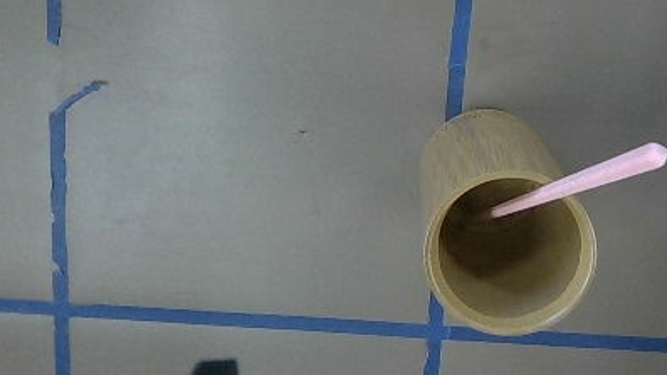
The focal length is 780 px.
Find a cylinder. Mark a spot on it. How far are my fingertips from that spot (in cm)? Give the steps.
Where the fingertips would meet: pixel (472, 372), depth ≈ 16.0 cm
Cylinder: pixel (509, 274), depth ≈ 42.9 cm
Forward = object depth − fingertip depth = 42.9 − 16.0 = 26.9 cm
Right of the fingertips ≈ 4.0 cm
Down from the fingertips ≈ 4.3 cm
Distance = √(forward² + right² + down²) = √(26.9² + 4.0² + 4.3²) = 27.5 cm
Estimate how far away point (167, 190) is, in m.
0.494
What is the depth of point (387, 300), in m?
0.509
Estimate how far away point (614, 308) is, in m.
0.510
